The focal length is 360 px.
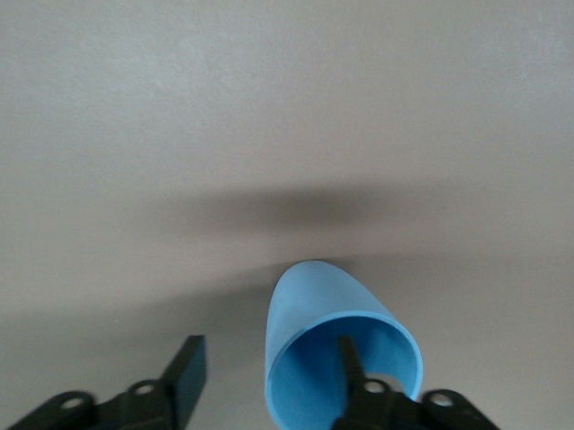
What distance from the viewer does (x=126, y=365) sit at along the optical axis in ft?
0.90

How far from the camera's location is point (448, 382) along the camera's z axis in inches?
12.41

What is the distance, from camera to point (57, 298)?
0.25m

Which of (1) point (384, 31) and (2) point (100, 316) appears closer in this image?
(1) point (384, 31)

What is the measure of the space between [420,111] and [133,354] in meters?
0.27

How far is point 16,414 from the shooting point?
0.903 ft

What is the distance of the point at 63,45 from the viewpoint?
21.4 centimetres

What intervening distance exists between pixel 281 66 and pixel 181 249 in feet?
0.46

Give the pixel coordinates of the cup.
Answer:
[337,356]

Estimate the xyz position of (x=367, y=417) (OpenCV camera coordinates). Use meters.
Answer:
(0.021, 0.053, 0.094)

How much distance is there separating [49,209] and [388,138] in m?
0.23

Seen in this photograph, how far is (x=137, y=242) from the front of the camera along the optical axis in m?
0.25

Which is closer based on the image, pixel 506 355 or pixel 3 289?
pixel 3 289

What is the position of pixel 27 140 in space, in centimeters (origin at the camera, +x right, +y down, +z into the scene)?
(-16.1, -4.6, 22.5)

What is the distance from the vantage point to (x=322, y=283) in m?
0.21

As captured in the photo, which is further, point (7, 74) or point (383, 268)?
point (383, 268)

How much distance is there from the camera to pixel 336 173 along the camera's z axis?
25.2 centimetres

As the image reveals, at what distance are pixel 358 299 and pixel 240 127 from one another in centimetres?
13.2
